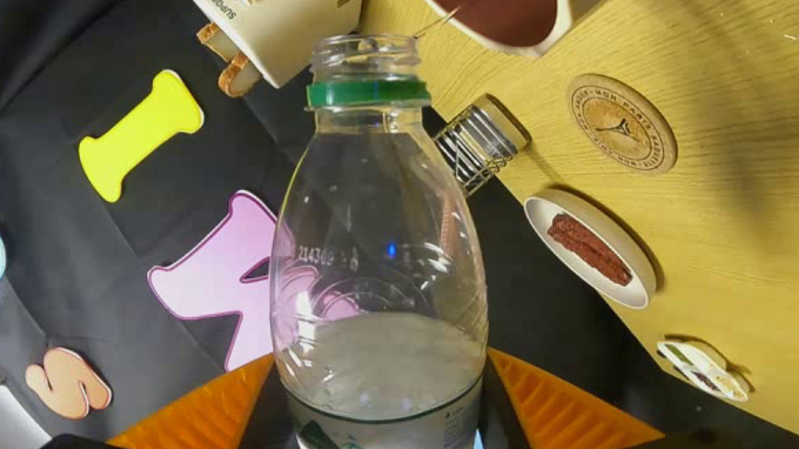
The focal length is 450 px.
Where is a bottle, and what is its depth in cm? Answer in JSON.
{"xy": [375, 267], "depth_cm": 10.1}
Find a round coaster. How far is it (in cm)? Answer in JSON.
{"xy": [620, 123], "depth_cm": 29.0}
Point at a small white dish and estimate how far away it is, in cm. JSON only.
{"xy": [553, 201], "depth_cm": 45.5}
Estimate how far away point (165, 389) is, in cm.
71.5
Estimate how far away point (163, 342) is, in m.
0.723
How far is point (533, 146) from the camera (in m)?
0.455
